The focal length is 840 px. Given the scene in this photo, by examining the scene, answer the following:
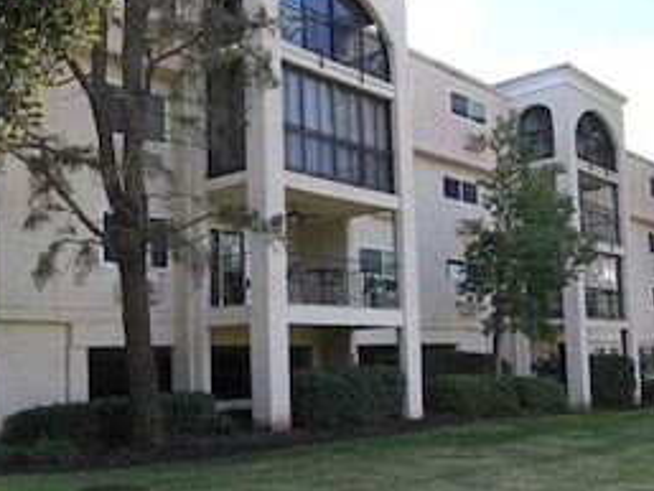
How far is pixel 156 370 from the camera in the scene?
1688cm

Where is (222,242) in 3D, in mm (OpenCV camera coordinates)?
(-2405, -22, 19434)

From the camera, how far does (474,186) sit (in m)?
28.8

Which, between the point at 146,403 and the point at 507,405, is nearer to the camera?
the point at 146,403

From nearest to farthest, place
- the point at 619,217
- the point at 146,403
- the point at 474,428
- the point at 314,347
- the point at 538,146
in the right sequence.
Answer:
the point at 146,403
the point at 474,428
the point at 314,347
the point at 538,146
the point at 619,217

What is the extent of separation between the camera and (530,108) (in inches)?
1208

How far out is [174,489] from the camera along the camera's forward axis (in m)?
10.9

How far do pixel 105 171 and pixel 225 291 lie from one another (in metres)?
5.05

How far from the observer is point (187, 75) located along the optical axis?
16735 millimetres

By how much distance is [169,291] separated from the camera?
18.8 m

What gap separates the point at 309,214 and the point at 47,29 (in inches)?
643

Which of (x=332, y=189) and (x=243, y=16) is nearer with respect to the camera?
(x=243, y=16)

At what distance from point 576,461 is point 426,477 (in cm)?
338

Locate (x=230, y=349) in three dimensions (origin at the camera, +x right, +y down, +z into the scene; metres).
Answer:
(-2.33, 2.55, 20.15)

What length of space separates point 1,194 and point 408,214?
9813mm

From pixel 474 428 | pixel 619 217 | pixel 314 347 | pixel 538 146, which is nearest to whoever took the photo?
pixel 474 428

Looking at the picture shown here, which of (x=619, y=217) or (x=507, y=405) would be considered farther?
(x=619, y=217)

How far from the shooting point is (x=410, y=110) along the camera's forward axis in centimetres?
2403

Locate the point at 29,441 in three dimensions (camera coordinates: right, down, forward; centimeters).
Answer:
(-543, 359, 1511)

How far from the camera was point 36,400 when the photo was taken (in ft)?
53.6

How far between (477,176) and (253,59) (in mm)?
14068

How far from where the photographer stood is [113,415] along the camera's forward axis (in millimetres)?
15987

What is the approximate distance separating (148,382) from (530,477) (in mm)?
7245
